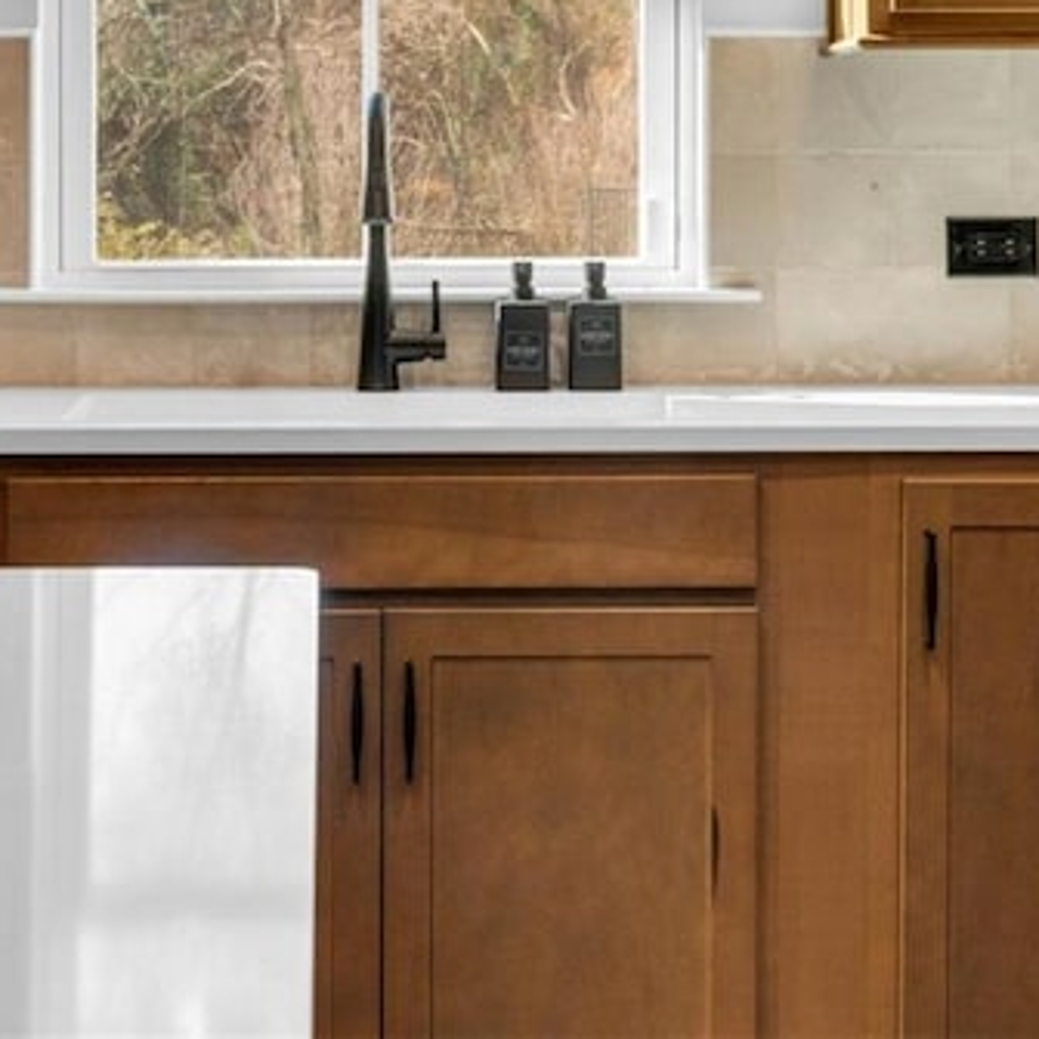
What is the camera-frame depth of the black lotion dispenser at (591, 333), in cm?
313.9
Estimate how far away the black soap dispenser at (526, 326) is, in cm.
314.1
